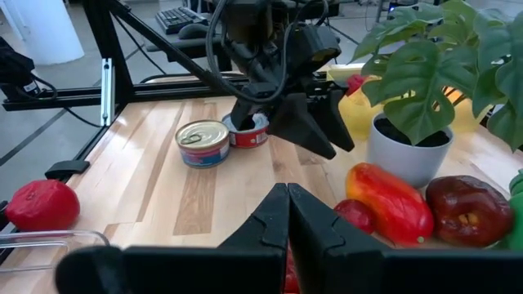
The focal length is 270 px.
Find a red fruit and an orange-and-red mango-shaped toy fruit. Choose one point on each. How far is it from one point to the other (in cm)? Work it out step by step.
Red fruit: at (351, 208), depth ~ 29.2 cm
Orange-and-red mango-shaped toy fruit: at (374, 187), depth ~ 30.7 cm
Difference in the image plane ~ 3.8 cm
Depth difference = 30.7 - 29.2 = 1.5 cm
Straight-line distance = sqrt(difference in the image plane**2 + depth difference**2) = sqrt(3.8**2 + 1.5**2) = 4.1 cm
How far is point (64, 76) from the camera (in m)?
3.14
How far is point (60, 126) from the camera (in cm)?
236.4
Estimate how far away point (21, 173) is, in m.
1.84
